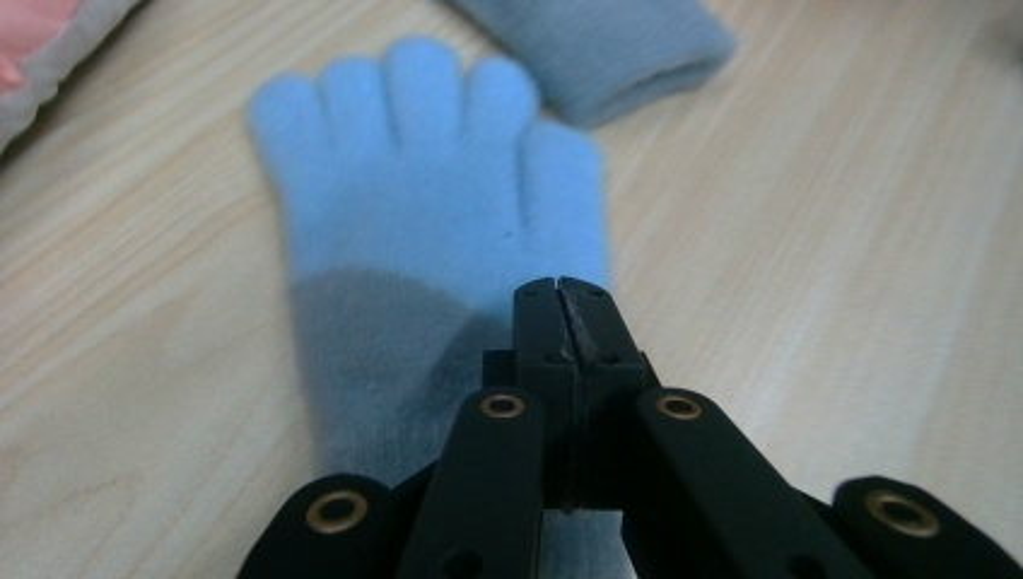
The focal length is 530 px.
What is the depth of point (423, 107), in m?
0.12
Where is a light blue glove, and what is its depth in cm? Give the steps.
Pixel: (421, 179)
Endpoints: (294, 284), (601, 220)
Apparent size = sqrt((601 - 294)^2 + (284 - 220)^2) = 314 px
Real size ≈ 6.7 cm
Distance from the camera = focal length * real size / apparent size = 530 * 6.7 / 314 = 11.3 cm
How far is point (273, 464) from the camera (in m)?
0.10
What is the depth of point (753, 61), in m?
0.16
